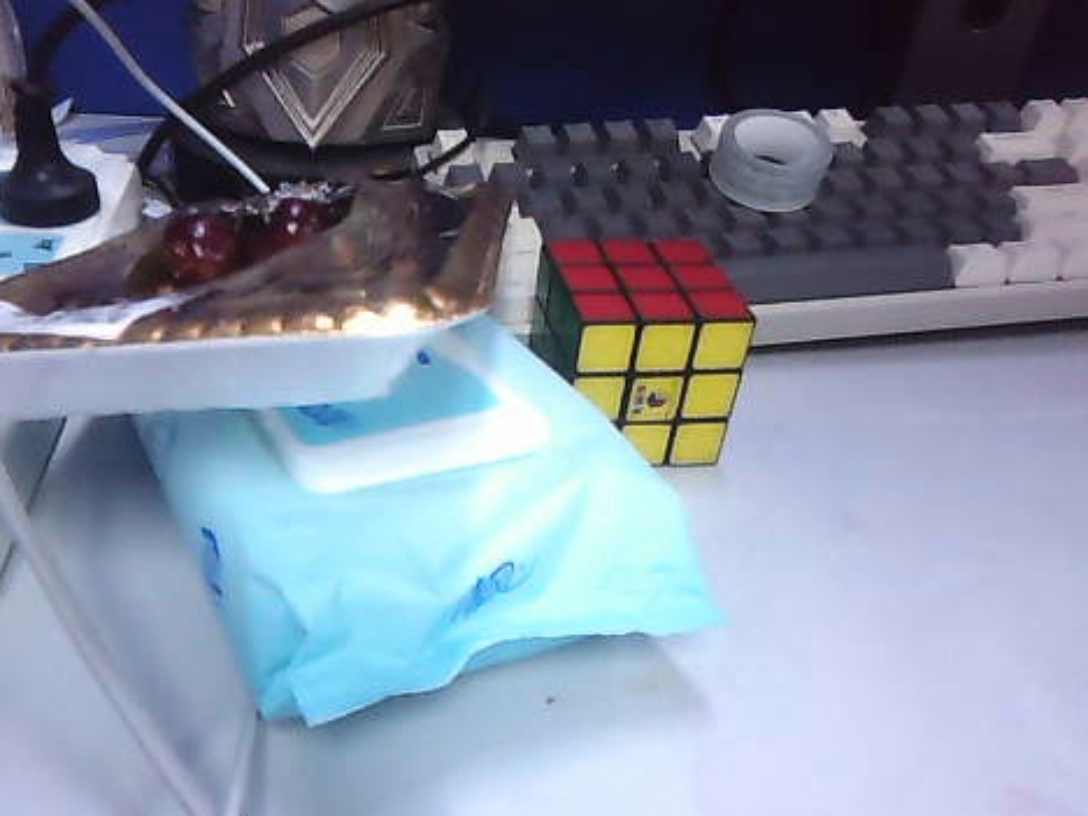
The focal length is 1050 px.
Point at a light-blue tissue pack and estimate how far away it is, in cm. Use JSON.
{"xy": [363, 598], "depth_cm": 24.4}
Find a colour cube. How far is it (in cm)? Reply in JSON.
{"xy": [642, 321], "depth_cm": 31.8}
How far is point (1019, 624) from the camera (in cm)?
29.9
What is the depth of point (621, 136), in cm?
46.8
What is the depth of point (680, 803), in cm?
24.9
